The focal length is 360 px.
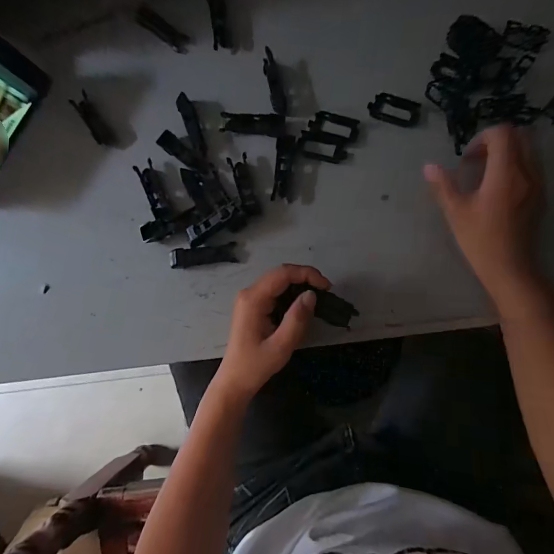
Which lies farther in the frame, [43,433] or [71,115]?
[43,433]

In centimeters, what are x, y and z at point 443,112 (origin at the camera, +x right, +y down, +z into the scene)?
(16.3, -16.1, 35.5)

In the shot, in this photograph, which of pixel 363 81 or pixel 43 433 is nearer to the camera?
pixel 363 81

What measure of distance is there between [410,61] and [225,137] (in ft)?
0.662

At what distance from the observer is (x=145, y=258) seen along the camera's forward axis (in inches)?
14.56

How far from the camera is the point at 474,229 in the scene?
0.300 meters

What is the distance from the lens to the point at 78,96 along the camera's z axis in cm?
39.5

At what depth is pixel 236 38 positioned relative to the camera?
0.388 m

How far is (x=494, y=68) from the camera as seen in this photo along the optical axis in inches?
13.83

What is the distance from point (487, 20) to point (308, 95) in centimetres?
18.9

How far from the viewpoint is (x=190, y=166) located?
376 mm

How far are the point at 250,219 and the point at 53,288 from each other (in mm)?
225

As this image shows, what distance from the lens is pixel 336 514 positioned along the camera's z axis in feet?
1.072

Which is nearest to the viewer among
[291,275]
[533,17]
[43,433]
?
[291,275]

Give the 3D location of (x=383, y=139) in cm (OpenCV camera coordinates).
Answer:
(10.7, -13.8, 36.4)

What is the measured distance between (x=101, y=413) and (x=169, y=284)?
37.12 inches

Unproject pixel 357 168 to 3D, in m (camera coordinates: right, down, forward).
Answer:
(0.081, -0.109, 0.364)

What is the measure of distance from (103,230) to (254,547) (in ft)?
1.133

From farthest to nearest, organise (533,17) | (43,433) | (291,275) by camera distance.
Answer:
(43,433), (533,17), (291,275)

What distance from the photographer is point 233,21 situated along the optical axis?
0.387 metres

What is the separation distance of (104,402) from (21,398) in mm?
218

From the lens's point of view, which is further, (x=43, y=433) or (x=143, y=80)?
(x=43, y=433)

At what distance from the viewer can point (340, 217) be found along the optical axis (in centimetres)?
36.0
